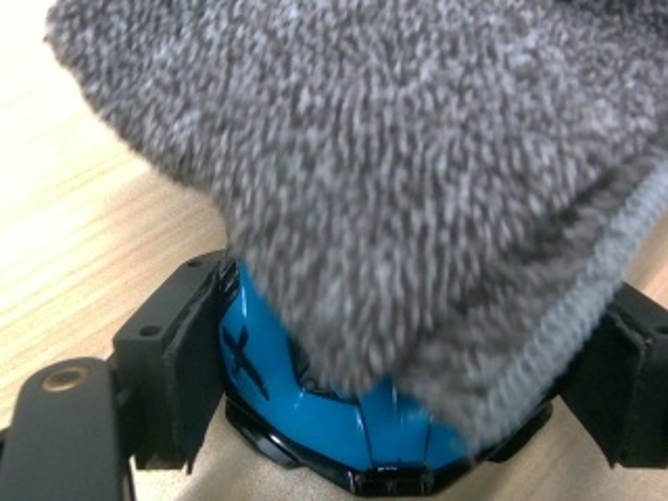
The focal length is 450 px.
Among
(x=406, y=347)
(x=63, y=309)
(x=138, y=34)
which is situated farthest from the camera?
(x=63, y=309)

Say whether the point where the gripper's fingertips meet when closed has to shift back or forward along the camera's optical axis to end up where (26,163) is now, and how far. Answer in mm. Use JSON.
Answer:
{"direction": "forward", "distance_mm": 22}

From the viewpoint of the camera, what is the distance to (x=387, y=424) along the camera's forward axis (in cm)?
7.1

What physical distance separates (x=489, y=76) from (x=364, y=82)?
19 millimetres

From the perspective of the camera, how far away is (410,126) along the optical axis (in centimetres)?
6.4

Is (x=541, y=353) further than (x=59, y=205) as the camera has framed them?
No

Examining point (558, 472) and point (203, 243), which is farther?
point (203, 243)

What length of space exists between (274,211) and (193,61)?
0.115ft

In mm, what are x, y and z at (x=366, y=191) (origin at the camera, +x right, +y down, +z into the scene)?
(4, -8, 60)

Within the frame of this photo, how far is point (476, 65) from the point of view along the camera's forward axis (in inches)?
2.70

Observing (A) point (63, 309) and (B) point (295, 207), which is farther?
(A) point (63, 309)

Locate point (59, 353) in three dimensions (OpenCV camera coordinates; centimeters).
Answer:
(-6.4, 2.4, 10.5)

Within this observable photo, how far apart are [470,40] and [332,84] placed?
0.076 ft

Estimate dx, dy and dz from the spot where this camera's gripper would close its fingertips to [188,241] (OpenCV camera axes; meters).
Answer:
(-0.050, -0.010, 0.007)

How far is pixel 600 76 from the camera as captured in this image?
74 millimetres

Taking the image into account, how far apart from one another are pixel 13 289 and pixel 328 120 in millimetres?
97

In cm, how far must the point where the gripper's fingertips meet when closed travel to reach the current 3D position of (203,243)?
4.7

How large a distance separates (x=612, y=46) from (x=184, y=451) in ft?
0.319

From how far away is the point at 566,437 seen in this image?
0.095 m

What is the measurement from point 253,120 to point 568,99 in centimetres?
4.8

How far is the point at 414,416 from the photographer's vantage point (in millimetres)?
71

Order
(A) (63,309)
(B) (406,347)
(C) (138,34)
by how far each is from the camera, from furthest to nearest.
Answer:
1. (A) (63,309)
2. (C) (138,34)
3. (B) (406,347)

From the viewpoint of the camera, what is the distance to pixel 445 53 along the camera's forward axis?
0.227ft

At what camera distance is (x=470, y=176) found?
0.060m

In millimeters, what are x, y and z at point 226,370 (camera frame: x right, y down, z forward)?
(-18, 20, 77)

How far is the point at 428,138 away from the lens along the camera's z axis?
6.3 cm

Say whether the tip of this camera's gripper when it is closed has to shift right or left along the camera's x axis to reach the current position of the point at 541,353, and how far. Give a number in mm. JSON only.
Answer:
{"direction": "right", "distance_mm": 17}
